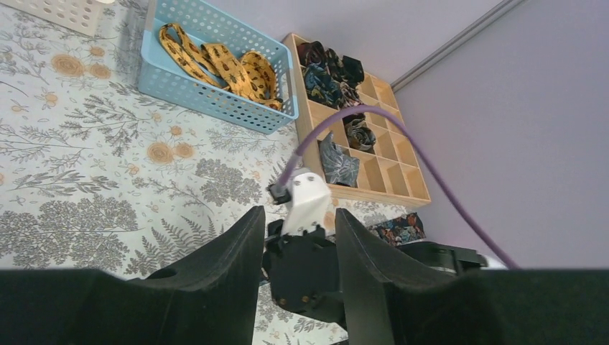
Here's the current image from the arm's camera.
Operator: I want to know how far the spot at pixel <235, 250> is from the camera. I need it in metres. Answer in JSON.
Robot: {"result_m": 0.092}
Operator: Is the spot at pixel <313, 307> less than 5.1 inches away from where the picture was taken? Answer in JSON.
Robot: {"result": false}
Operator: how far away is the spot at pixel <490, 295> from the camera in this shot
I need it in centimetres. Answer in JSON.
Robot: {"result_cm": 3.3}
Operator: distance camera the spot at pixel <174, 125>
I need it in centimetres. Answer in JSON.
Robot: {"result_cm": 53.3}
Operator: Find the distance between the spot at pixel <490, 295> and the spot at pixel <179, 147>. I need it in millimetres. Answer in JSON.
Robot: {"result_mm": 545}
